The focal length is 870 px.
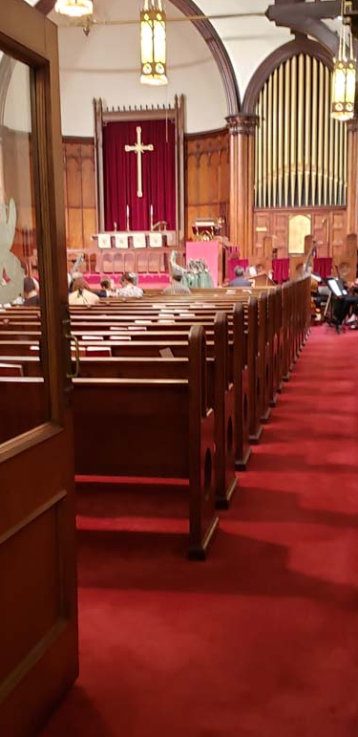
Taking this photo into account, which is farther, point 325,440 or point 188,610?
point 325,440

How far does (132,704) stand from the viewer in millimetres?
2176

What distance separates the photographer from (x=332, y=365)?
8.52 m

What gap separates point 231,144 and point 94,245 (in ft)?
11.1

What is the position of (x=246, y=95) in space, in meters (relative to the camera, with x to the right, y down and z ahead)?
(1.16, -4.67, 15.12)

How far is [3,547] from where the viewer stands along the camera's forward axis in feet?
6.08

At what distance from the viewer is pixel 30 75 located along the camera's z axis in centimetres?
207

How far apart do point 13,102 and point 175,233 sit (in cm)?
1473

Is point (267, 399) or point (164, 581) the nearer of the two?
point (164, 581)

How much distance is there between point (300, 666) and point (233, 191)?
13719 millimetres

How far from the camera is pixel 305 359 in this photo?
9.12 meters

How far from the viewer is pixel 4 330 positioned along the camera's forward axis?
11.8 feet

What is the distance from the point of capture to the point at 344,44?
10024 millimetres

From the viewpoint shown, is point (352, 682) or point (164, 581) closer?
point (352, 682)

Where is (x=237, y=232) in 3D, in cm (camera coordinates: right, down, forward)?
(104, -241, 1562)

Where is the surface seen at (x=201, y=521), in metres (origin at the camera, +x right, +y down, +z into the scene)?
(0.09, 0.58, 3.27)

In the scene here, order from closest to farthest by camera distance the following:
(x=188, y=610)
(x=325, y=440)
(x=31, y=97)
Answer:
(x=31, y=97), (x=188, y=610), (x=325, y=440)

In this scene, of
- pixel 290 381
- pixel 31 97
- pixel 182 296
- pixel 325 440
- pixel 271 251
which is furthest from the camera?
pixel 271 251

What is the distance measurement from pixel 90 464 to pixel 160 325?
54.9 inches

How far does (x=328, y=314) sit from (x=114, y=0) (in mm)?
7572

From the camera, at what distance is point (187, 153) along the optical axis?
16.8 meters

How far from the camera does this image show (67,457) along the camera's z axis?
2.22 metres

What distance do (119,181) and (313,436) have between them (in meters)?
12.4
